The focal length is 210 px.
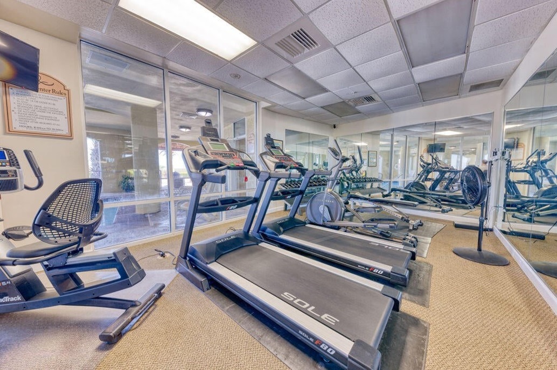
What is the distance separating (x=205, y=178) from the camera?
7.01 feet

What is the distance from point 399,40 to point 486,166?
3.78 meters

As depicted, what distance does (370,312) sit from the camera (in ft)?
4.98

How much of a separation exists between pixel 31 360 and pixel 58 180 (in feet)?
6.63

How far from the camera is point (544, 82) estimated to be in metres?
2.49

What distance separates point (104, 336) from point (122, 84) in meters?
4.02

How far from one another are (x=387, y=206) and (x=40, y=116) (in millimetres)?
5657

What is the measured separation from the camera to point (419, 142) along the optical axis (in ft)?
19.4

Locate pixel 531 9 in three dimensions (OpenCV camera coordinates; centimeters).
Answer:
(261, -181, 213)

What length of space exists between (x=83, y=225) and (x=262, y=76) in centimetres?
333

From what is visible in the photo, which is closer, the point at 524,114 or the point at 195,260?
the point at 195,260

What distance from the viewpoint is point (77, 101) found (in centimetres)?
268

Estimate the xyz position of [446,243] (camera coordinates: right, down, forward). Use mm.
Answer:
(2775, 963, 3410)

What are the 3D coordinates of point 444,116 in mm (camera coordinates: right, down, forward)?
(4069, -1674, 5082)

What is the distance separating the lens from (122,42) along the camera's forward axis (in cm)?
272

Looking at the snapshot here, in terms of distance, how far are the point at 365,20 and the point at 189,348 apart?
11.5 feet

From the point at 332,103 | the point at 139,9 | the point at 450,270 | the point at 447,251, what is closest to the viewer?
the point at 139,9

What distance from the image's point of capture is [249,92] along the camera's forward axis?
14.6 ft

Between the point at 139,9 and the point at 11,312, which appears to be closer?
the point at 11,312

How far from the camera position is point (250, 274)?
2041 mm

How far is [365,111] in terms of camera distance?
227 inches

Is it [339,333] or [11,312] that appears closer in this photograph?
[339,333]

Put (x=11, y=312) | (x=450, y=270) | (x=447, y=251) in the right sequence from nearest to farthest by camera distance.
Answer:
(x=11, y=312)
(x=450, y=270)
(x=447, y=251)
